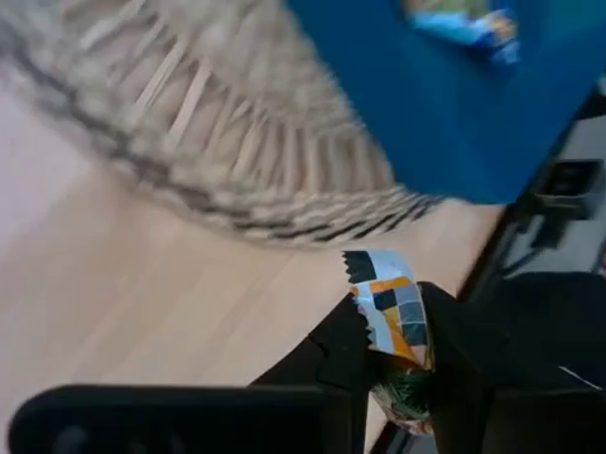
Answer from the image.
Let me know the depth of the point at x=208, y=28.
That's 8.2in.

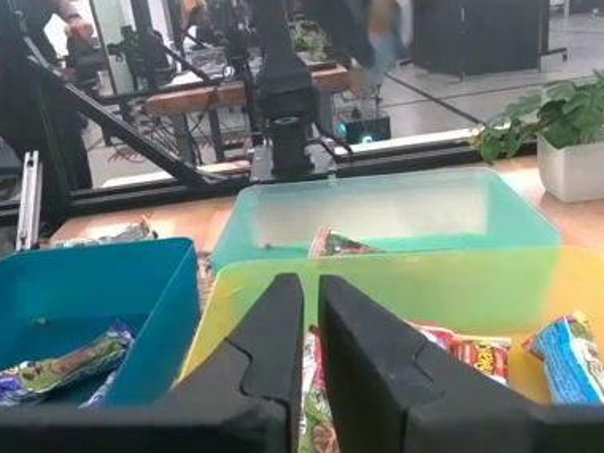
Let me know the depth of the point at x=86, y=274.
That's 17.6in.

